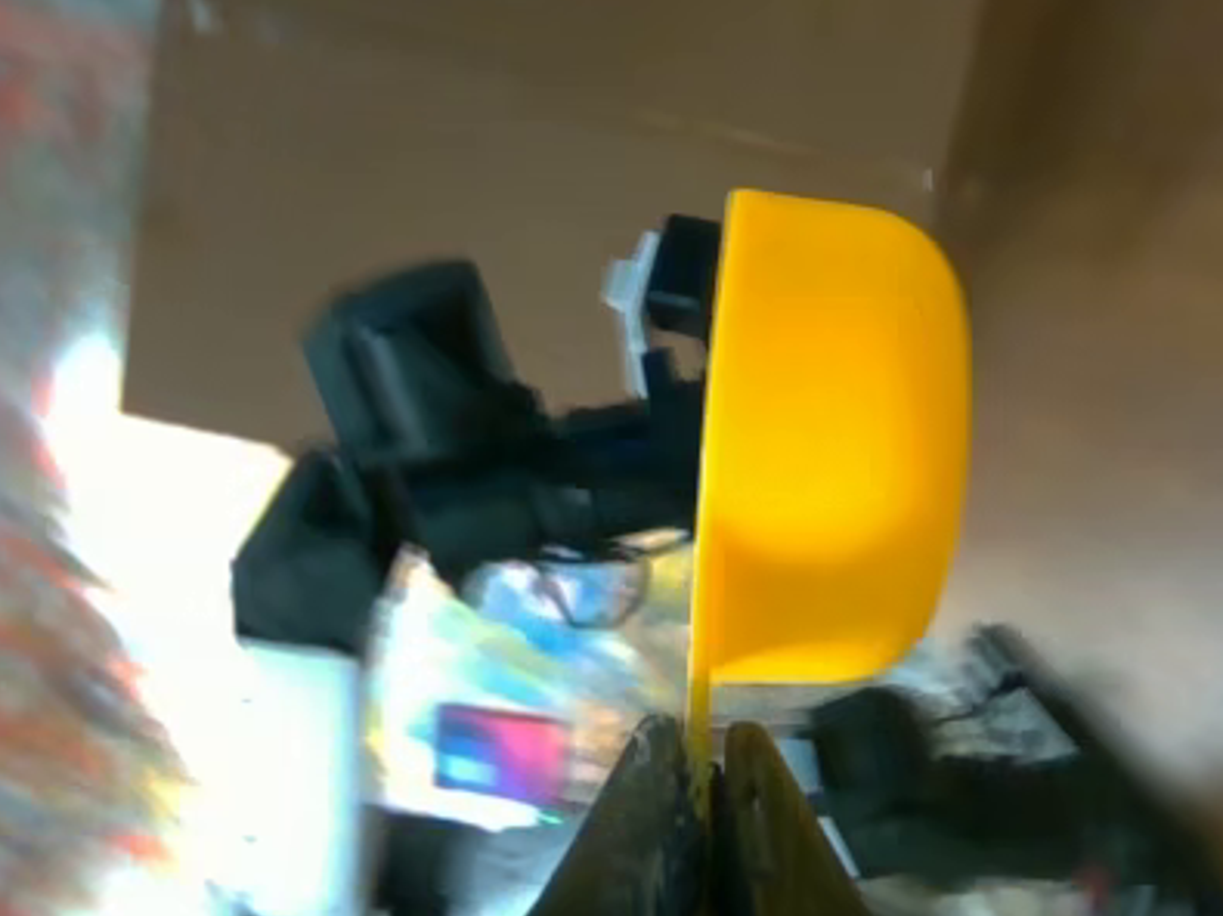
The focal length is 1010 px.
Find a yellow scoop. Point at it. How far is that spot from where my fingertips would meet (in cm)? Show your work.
Where the fingertips would meet: at (713, 770), depth: about 9.5 cm
Yellow scoop: at (837, 397), depth: about 10.0 cm
Ahead = object depth - fingertip depth = 10.0 - 9.5 = 0.5 cm
Right of the fingertips: about 1.2 cm
Down from the fingertips: about -3.5 cm
Total distance = sqrt(ahead^2 + right^2 + down^2) = sqrt(0.5^2 + 1.2^2 + (-3.5)^2) = 3.7 cm
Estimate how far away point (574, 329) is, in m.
1.037
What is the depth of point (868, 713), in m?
0.510
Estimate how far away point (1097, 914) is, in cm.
48.9
